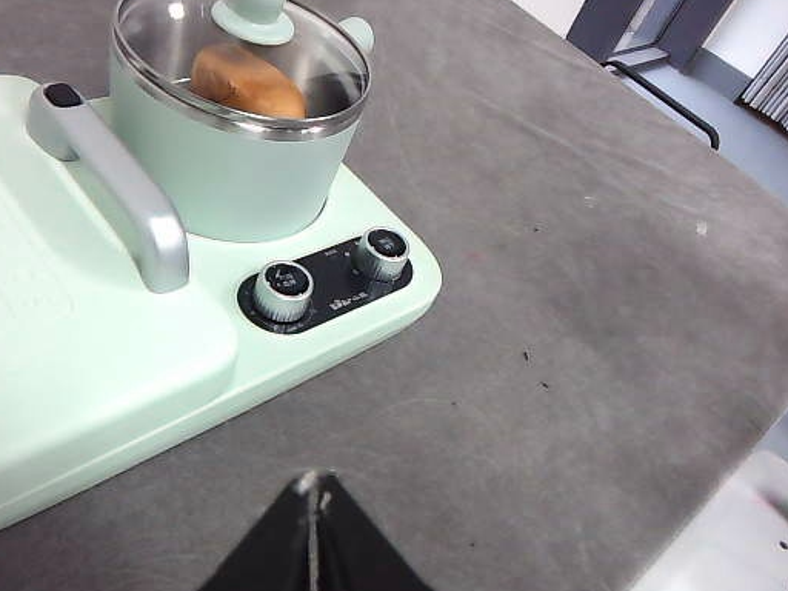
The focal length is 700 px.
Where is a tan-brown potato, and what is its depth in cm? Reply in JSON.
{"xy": [248, 83], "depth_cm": 41.7}
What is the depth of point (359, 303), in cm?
43.5
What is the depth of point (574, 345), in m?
0.557
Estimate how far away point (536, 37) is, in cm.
93.1
